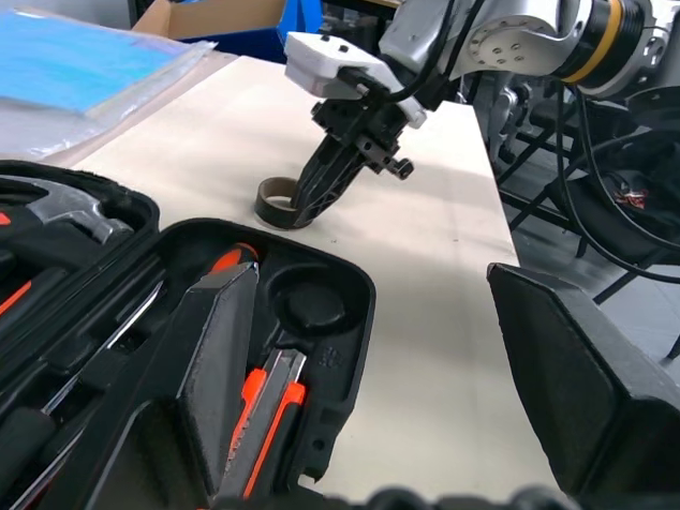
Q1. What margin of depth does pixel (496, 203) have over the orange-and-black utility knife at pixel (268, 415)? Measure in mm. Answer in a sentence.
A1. Relative to the camera, pixel (496, 203) is deeper than the orange-and-black utility knife at pixel (268, 415) by 250 millimeters.

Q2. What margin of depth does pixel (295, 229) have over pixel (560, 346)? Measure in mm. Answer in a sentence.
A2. Relative to the camera, pixel (295, 229) is deeper than pixel (560, 346) by 256 millimeters.

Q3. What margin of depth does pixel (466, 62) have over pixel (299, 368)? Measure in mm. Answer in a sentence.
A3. Relative to the camera, pixel (466, 62) is deeper than pixel (299, 368) by 67 millimeters.

